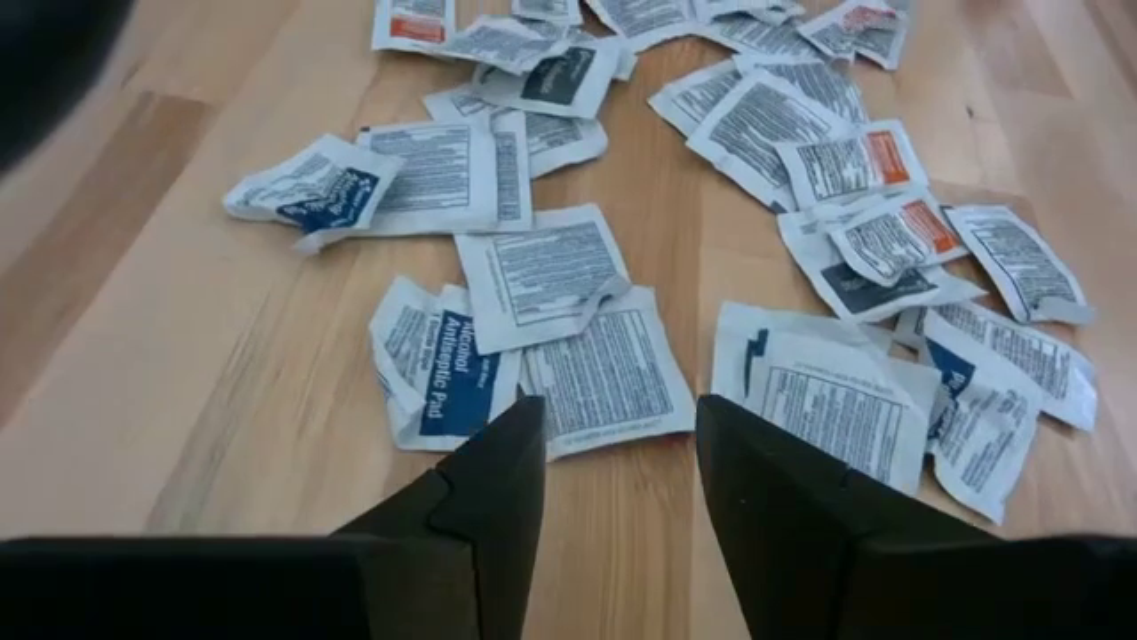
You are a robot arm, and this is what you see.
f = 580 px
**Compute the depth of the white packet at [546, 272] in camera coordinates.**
17.8 centimeters

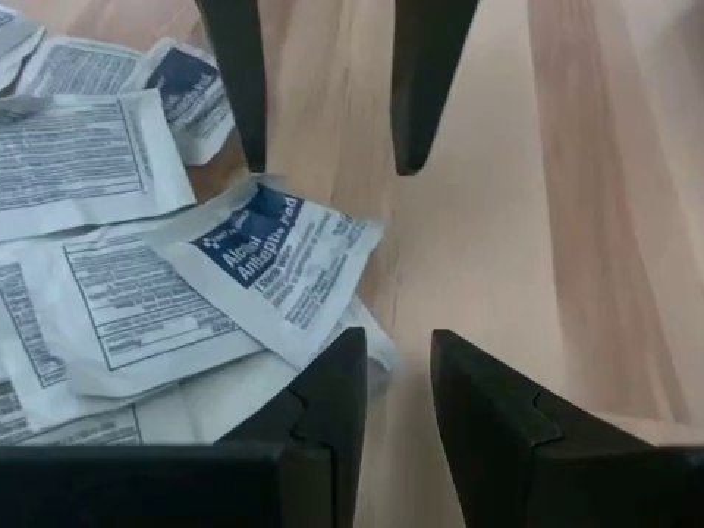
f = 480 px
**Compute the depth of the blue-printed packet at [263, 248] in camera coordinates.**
12.5 centimeters

